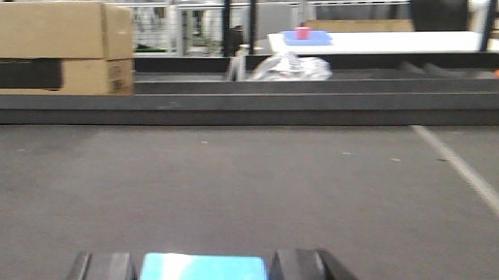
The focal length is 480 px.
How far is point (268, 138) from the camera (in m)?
1.06
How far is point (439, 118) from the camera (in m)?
1.11
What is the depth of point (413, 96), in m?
1.08
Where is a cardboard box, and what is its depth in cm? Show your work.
Position in the image: (10, 47)
Endpoints: (25, 3), (25, 93)
Span in pixels = 93 - 3 = 90 px
Physical span ≈ 21.0 cm
Depth = focal length · physical span / span in pixels = 480 · 21.0 / 90 = 112.0 cm
